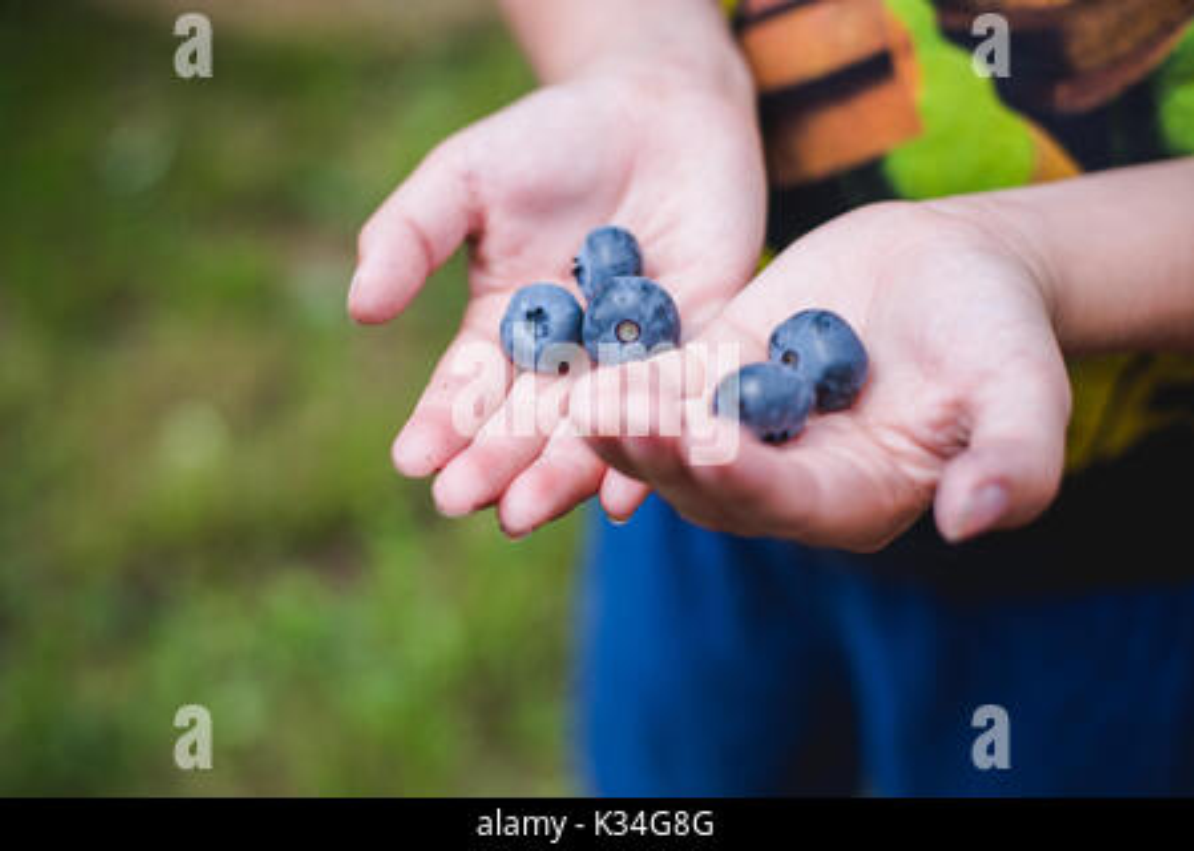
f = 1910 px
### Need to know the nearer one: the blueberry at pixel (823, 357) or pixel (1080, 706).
the blueberry at pixel (823, 357)

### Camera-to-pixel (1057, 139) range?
~29 centimeters

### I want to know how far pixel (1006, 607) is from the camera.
~31 centimeters

